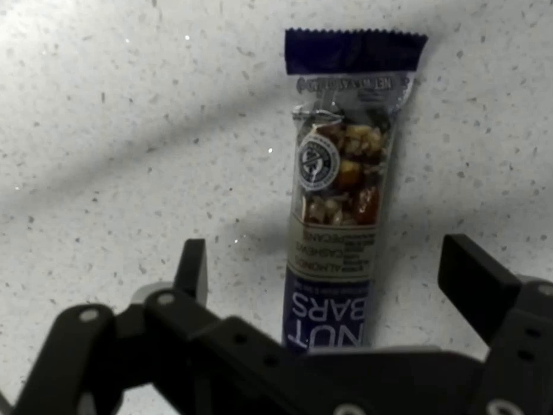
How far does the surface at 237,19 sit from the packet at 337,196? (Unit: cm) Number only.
7

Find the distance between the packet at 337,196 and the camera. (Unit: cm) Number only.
16

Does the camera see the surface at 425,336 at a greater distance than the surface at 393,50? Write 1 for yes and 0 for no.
1

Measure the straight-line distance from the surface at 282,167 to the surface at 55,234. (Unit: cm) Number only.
10

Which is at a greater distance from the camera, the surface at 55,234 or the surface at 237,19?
surface at 55,234

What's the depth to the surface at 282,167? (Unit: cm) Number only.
17

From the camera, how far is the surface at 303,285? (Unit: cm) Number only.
17

